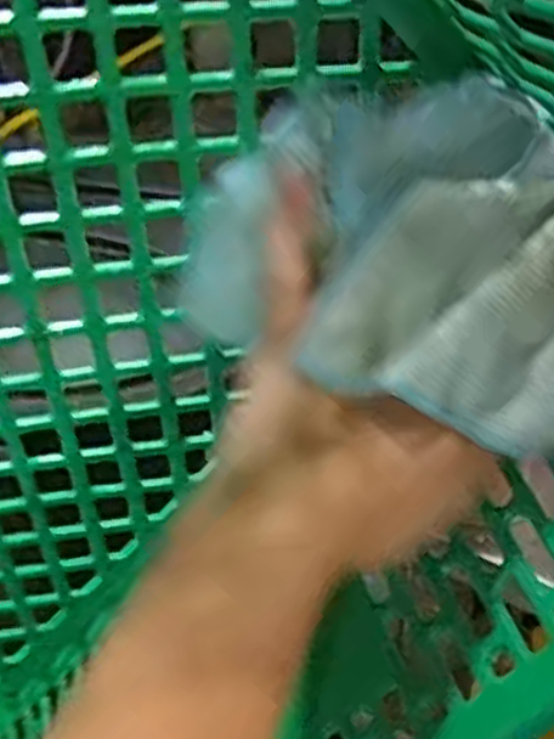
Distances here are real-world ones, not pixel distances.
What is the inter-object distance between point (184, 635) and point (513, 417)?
121mm

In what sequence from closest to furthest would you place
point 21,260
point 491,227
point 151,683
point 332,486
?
point 151,683 < point 332,486 < point 491,227 < point 21,260

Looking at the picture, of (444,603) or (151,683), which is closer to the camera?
(151,683)

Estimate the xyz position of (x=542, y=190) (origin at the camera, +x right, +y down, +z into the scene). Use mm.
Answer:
(84, -56, 292)

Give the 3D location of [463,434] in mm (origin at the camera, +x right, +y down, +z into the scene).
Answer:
(58, 20, 277)

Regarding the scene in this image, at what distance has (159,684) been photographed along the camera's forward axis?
0.231 metres

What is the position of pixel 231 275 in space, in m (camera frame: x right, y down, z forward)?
(-0.015, -0.033, 0.336)

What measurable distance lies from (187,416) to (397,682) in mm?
143

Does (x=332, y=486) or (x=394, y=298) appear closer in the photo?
(x=332, y=486)

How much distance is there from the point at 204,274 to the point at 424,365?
0.331 ft

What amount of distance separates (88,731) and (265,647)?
5.0cm

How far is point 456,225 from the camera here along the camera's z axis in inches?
11.68

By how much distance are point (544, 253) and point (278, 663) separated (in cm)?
14.8

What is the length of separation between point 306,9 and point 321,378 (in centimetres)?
11.2

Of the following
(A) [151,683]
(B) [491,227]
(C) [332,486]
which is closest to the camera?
(A) [151,683]

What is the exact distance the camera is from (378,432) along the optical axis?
0.280 metres

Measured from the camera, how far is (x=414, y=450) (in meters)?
0.278

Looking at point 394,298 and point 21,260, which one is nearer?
point 394,298

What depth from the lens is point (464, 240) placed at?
11.73 inches

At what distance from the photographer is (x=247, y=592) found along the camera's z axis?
0.246 metres

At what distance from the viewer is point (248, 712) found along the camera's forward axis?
0.232m

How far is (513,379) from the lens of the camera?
28.9cm

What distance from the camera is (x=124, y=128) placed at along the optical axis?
1.034 feet
